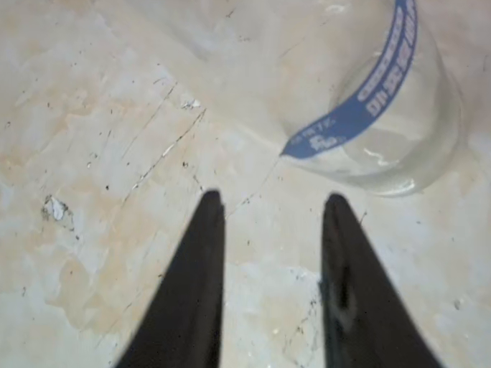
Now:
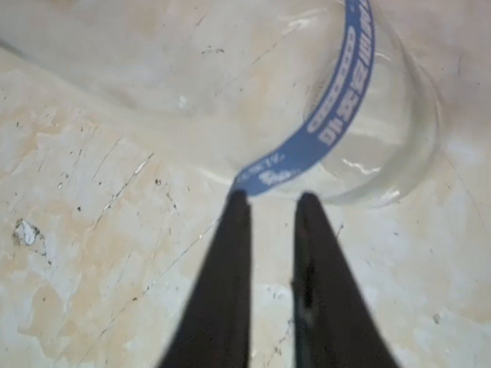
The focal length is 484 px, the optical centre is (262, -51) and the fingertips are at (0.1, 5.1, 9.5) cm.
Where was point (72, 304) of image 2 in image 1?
[99, 278]
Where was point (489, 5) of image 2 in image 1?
out of view
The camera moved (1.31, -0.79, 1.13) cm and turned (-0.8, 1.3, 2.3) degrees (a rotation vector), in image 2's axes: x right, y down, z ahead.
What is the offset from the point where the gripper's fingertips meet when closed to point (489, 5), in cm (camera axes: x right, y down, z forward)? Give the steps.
Same point in image 1: out of view, so can't triangulate
Depth by eye ≈ 25.7 cm
Right of the camera ≈ 12.1 cm
Down from the camera ≈ 2.8 cm
Offset = (right, down, depth) - fingertips = (12.1, 2.8, 25.7) - (0.1, 5.1, 9.5) = (12.0, -2.3, 16.2) cm
Between the fingers? no
